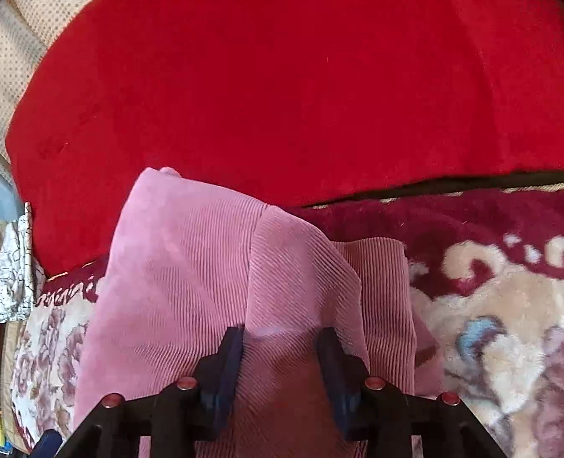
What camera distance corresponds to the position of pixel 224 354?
3.60 inches

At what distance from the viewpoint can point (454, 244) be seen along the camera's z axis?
0.162m

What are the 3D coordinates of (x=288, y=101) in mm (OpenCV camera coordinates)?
(6, -126, 231)

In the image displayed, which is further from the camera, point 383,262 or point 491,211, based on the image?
point 491,211

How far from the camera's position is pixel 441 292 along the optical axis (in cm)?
14.4

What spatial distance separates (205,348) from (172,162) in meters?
0.253

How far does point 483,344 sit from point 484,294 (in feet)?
0.115

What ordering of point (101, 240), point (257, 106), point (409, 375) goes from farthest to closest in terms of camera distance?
point (101, 240) > point (257, 106) > point (409, 375)

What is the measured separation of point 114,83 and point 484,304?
0.489 m

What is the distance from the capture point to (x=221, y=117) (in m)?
0.258

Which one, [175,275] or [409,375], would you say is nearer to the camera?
[409,375]

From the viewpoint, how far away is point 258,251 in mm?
128

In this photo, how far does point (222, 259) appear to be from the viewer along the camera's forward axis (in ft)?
0.429

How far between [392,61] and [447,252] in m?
0.174

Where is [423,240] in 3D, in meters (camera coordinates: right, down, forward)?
(0.108, 0.006, 0.175)

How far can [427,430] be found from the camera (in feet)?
0.177

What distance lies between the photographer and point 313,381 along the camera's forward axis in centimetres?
9.3
